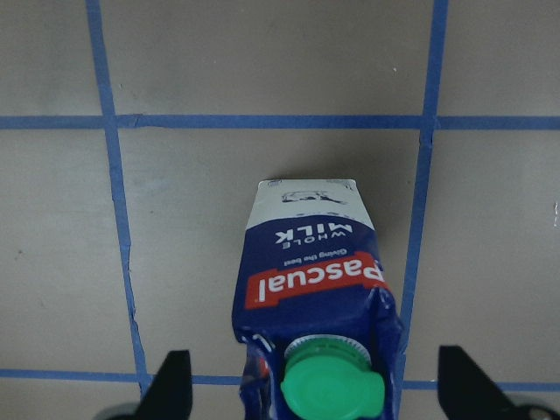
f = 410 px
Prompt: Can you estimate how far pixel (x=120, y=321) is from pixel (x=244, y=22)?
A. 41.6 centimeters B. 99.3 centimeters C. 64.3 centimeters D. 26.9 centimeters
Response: D

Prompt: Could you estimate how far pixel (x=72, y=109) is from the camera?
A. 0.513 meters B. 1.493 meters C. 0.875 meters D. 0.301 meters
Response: D

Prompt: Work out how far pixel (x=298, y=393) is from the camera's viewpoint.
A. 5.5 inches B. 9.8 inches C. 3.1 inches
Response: A

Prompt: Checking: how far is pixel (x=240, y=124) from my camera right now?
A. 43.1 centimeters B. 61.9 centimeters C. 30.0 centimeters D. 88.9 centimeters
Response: C

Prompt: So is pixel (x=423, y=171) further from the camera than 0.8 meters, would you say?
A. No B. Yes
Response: A

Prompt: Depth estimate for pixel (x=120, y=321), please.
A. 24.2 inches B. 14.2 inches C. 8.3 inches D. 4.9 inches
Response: B

